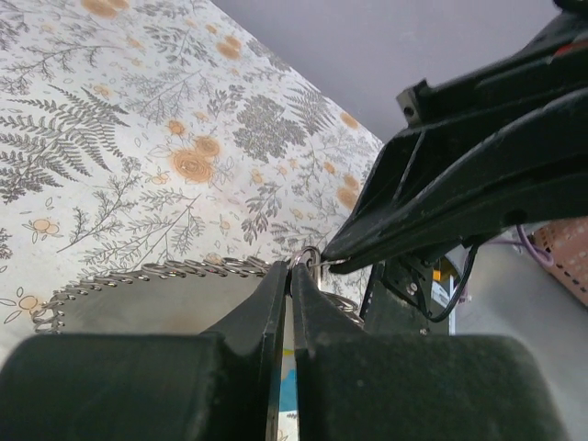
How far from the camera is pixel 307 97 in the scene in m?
0.61

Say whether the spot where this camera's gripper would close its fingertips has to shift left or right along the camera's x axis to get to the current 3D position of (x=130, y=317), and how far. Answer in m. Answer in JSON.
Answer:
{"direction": "left", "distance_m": 0.099}

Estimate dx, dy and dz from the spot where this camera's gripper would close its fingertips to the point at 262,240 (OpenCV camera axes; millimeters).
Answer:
(-31, -3, 216)

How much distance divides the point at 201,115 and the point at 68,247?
0.764 feet

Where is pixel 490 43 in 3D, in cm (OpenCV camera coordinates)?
(32.2, -30.2, 58.7)

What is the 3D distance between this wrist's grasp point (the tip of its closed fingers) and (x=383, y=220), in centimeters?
4.9

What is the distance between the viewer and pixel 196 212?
0.34 meters

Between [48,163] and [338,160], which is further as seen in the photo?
[338,160]

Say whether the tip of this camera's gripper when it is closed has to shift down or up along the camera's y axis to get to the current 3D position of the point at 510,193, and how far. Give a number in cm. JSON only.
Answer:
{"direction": "up", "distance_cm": 3.1}

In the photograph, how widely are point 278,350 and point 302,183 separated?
384 millimetres

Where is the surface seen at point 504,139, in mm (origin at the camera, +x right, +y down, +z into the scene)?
(77, -32, 131)

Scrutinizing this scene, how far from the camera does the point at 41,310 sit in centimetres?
22.7

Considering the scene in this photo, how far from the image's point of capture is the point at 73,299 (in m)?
0.22

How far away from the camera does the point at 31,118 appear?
0.996 feet

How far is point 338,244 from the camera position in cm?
16.5

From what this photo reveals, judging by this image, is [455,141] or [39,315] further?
[39,315]

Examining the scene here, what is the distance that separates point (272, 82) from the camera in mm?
576

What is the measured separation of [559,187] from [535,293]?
613 mm

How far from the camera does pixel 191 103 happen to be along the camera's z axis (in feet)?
1.42

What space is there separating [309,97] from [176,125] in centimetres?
28.9

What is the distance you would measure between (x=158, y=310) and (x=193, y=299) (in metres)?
0.02

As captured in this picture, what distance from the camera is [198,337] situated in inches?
1.38

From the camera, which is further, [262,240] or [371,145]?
[371,145]

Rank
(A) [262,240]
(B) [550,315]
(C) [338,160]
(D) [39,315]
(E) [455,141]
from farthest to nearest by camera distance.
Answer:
1. (B) [550,315]
2. (C) [338,160]
3. (A) [262,240]
4. (D) [39,315]
5. (E) [455,141]

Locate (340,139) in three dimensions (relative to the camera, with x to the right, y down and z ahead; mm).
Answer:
(73, -141, 587)

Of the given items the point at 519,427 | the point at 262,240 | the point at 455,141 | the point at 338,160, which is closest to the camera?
the point at 519,427
